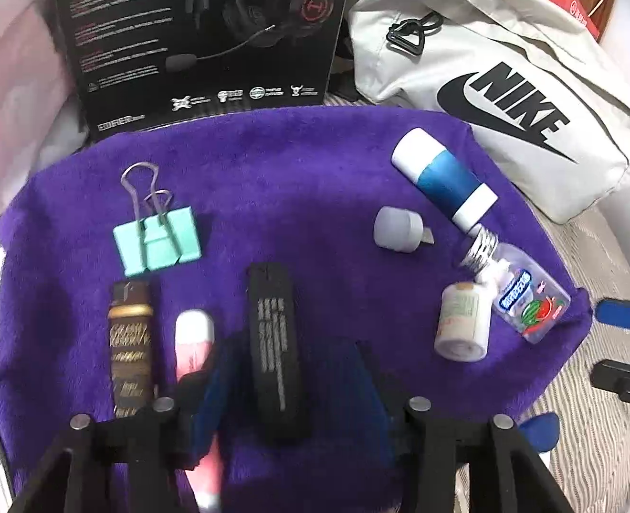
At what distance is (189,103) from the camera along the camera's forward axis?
196 mm

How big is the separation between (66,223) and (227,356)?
12.8cm

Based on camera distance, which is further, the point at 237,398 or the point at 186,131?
the point at 186,131

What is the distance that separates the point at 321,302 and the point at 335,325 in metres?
0.013

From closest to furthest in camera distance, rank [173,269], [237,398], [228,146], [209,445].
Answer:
1. [209,445]
2. [237,398]
3. [173,269]
4. [228,146]

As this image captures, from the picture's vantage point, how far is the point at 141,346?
0.346ft

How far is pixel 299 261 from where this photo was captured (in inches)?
5.99

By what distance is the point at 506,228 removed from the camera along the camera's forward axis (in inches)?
7.49

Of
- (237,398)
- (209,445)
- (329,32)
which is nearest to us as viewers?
(209,445)

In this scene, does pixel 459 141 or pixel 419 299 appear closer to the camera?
pixel 419 299

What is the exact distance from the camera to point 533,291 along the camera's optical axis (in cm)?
13.6

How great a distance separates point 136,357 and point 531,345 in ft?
0.740

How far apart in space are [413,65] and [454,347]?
222 mm

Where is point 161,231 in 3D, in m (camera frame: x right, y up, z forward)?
(-0.074, 0.013, 0.128)

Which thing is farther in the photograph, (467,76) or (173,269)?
(467,76)

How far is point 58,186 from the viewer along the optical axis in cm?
12.1

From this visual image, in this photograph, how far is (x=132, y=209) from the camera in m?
0.145

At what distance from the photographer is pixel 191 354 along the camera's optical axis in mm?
106

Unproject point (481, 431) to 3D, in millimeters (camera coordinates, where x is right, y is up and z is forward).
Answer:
(50, -49, 64)

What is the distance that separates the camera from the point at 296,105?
0.240 m

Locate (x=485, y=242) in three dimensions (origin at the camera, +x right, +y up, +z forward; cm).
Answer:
(9.8, 0.9, 14.8)

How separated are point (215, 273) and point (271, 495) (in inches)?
4.24

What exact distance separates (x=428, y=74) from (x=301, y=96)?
0.373ft
